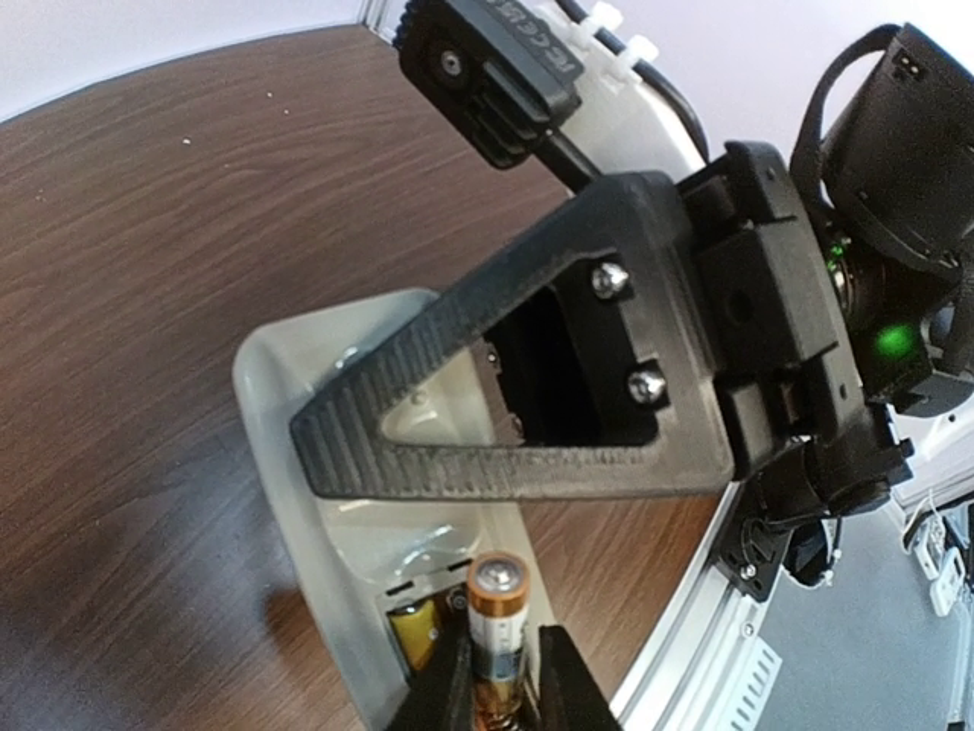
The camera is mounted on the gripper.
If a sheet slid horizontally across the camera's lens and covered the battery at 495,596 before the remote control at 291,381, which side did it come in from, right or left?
right
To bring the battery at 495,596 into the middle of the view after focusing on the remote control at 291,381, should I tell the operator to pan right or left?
right
